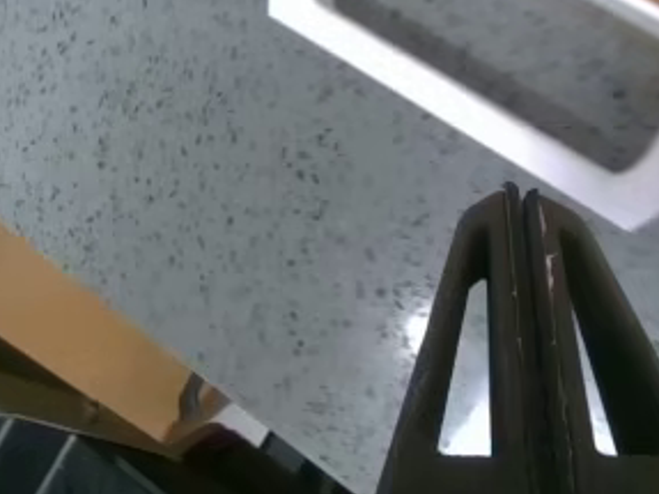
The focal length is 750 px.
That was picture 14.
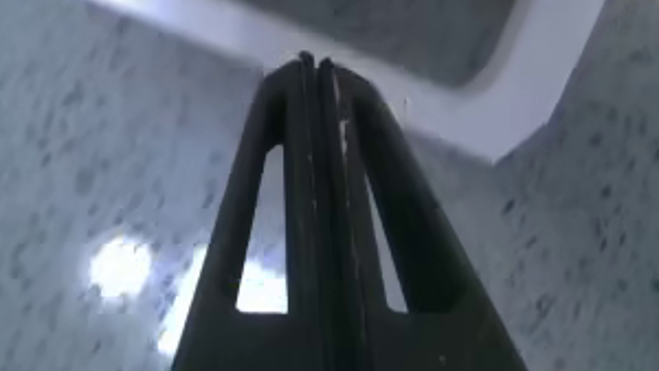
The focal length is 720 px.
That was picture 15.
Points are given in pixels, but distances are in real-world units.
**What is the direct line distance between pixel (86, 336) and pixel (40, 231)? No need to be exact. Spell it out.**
four centimetres

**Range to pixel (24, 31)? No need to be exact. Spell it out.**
twenty centimetres

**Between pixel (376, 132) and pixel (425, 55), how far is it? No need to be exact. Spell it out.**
ten centimetres

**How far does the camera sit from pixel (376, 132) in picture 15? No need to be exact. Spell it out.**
ten centimetres

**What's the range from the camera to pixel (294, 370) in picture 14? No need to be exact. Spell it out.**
twenty-eight centimetres

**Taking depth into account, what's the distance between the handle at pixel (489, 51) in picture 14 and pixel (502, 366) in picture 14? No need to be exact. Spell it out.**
eighteen centimetres

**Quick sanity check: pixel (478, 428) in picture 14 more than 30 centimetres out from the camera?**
no

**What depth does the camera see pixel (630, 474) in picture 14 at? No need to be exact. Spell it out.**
seven centimetres

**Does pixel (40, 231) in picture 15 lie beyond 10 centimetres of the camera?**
yes

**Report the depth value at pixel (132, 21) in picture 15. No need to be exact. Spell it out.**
twenty centimetres

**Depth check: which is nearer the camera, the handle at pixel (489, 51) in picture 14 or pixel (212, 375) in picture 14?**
the handle at pixel (489, 51) in picture 14

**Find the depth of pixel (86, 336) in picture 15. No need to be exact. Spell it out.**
twenty-two centimetres

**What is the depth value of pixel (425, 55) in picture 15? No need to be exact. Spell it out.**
twenty centimetres

